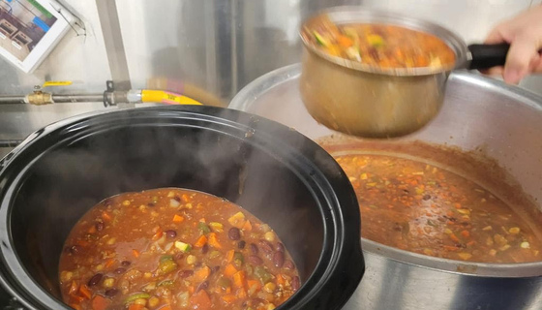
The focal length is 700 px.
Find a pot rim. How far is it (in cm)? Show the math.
Pixel: (386, 19)
Edge pixels: (301, 25), (467, 52)
Size in the image = √((467 - 301)² + (52 - 25)²) = 168 px
Real size ≈ 18.0 cm
Distance from the camera = focal length × real size / size in the image = 700 × 18.0 / 168 = 75.0 cm
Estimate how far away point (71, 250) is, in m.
0.674
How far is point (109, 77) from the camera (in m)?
0.999
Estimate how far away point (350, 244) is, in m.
0.579
